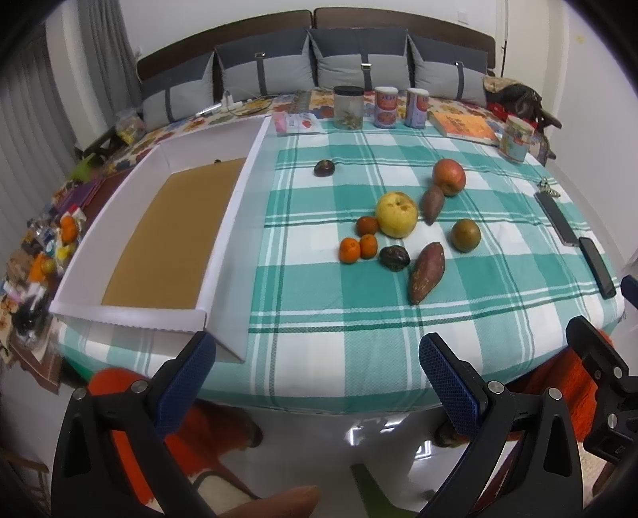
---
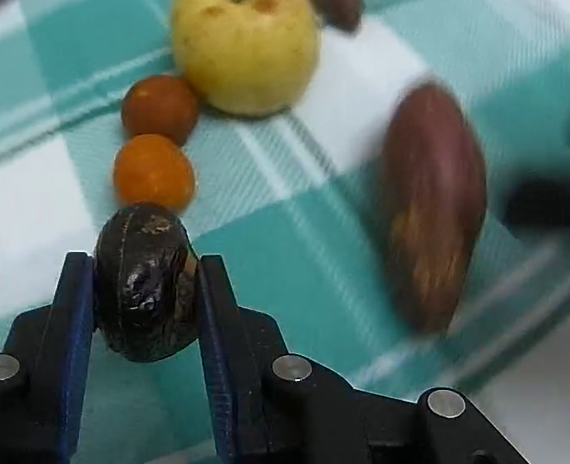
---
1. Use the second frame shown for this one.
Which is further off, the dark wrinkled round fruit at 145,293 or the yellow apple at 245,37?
I'd go with the yellow apple.
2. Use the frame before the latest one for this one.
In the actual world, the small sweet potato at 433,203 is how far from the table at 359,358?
Close to 0.267 meters.
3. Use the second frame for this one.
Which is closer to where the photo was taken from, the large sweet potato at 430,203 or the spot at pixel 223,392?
The spot at pixel 223,392 is in front.
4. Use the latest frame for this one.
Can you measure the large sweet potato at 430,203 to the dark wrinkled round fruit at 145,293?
Somewhere around 0.095 meters.
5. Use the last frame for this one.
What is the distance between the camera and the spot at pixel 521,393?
0.162 meters, roughly.
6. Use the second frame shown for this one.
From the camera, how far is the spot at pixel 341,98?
Roughly 0.224 meters.
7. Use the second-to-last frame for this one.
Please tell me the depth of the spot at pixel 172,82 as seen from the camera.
It's about 1.023 meters away.
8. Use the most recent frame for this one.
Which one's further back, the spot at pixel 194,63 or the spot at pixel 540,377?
The spot at pixel 194,63 is deeper.
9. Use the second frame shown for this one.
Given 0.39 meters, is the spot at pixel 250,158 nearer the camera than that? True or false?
True.
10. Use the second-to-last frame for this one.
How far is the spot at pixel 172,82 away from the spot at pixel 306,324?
It's about 1.666 meters.
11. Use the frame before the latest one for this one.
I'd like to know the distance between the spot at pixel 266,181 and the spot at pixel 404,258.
That's roughly 0.267 meters.
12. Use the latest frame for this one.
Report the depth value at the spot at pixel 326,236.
Its depth is about 0.191 meters.
